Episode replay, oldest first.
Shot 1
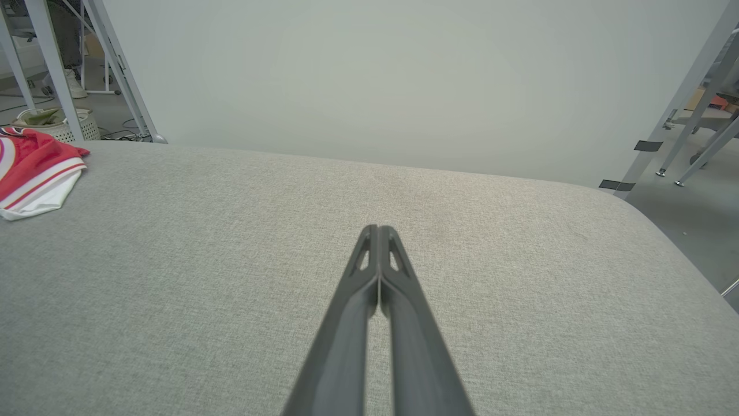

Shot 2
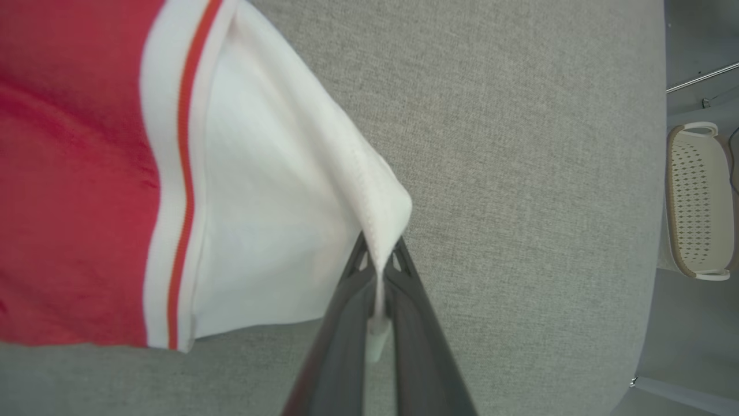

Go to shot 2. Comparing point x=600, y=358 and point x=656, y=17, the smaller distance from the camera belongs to point x=600, y=358.
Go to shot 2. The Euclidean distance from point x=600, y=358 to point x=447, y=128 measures 17.3 centimeters.
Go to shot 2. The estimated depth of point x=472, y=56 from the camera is 14.4 centimeters.
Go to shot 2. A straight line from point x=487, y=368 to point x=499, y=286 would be 4.4 centimeters long.
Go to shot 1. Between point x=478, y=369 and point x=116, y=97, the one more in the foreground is point x=478, y=369.
